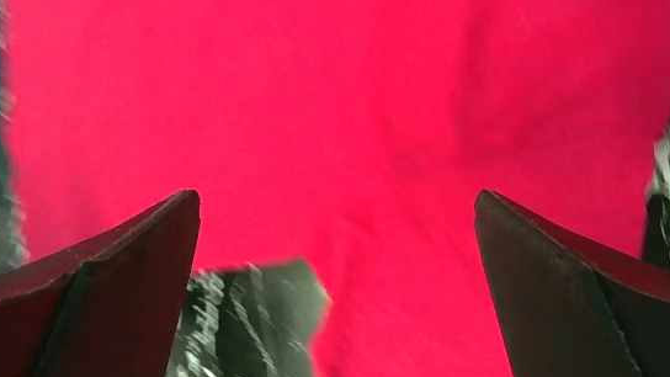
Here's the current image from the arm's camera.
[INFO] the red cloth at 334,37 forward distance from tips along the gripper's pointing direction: 6 inches
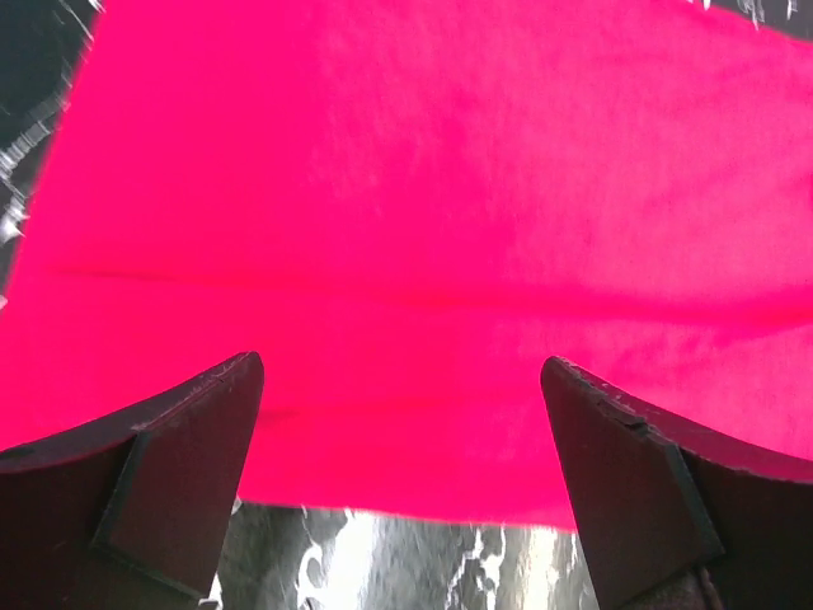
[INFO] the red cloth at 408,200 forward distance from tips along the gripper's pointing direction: 4 inches
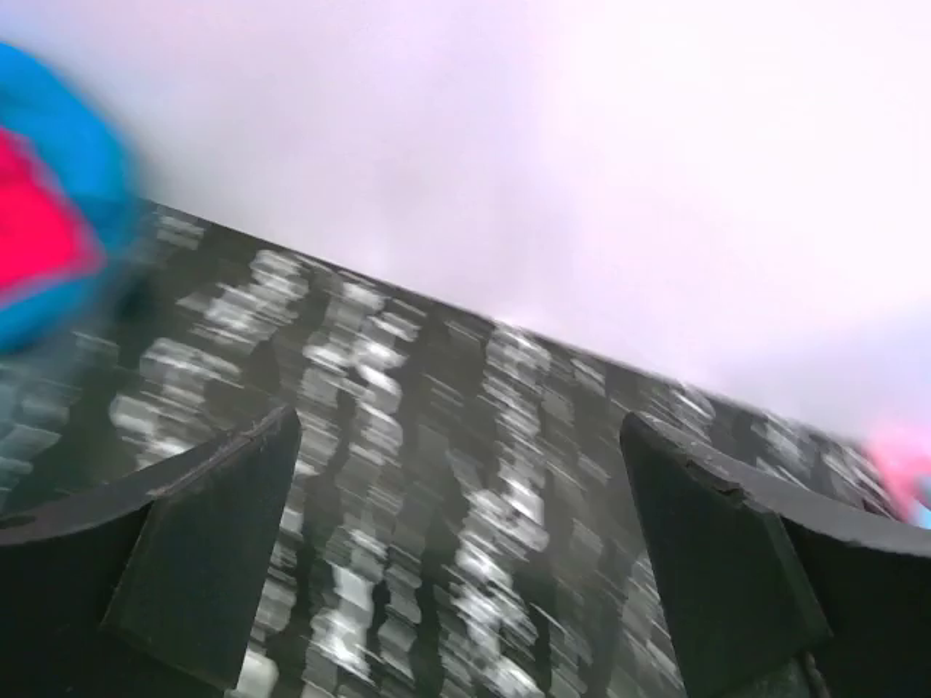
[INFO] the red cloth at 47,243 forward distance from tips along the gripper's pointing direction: 9 inches
